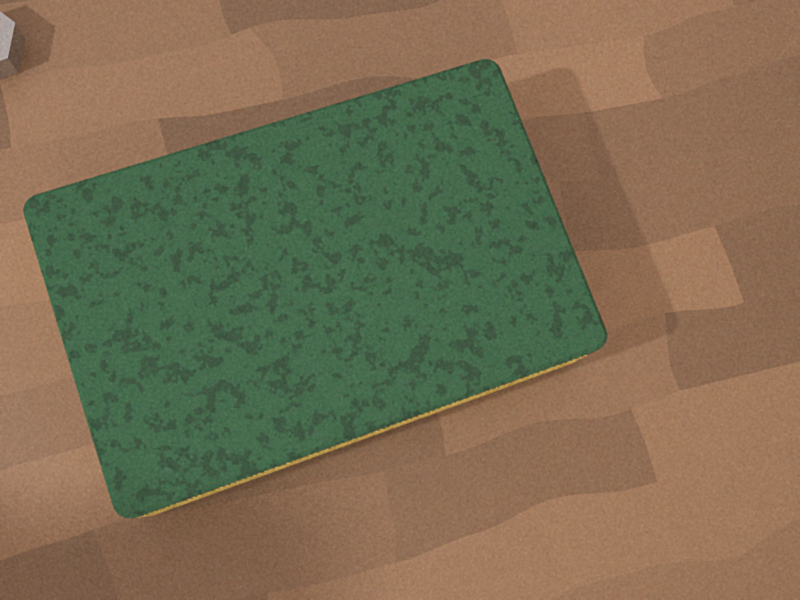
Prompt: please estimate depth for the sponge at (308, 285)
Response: about 20.2 centimeters

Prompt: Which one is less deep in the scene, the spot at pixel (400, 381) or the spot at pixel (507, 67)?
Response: the spot at pixel (400, 381)

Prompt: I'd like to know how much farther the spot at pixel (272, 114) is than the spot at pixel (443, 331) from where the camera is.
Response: about 3.3 centimeters

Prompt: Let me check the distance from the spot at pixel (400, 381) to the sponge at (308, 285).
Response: about 2.8 centimeters

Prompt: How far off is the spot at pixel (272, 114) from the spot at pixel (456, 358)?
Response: about 8.1 centimeters

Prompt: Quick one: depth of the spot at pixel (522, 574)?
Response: about 21.9 centimeters

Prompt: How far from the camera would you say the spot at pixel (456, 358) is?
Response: about 20.2 centimeters

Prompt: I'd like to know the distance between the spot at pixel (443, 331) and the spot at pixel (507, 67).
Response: about 8.1 centimeters

